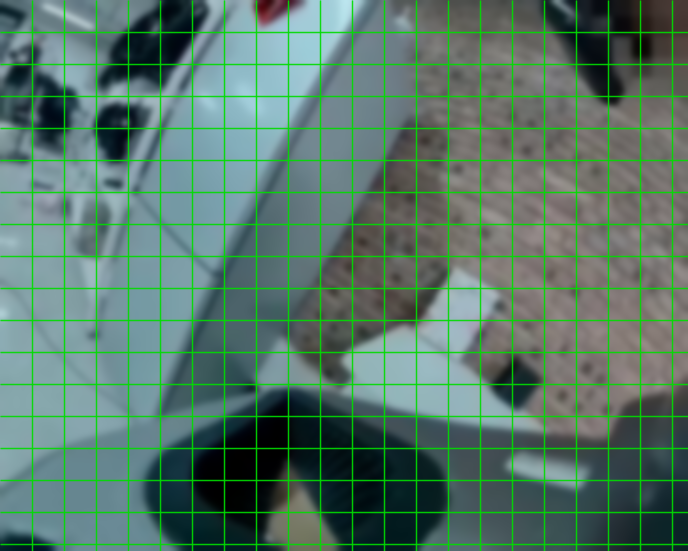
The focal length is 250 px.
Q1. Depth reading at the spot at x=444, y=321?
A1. Approximately 817 mm

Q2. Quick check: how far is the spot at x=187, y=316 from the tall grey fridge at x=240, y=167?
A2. Approximately 369 mm

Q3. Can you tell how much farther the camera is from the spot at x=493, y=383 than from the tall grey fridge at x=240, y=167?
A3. Approximately 304 mm

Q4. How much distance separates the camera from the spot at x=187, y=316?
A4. Approximately 506 mm

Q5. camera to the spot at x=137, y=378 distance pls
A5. Approximately 591 mm

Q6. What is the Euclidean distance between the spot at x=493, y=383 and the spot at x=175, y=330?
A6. Approximately 973 mm

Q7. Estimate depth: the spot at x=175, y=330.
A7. Approximately 520 mm

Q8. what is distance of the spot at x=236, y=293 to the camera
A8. Approximately 612 mm

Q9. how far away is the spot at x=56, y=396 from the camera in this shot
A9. Approximately 448 mm

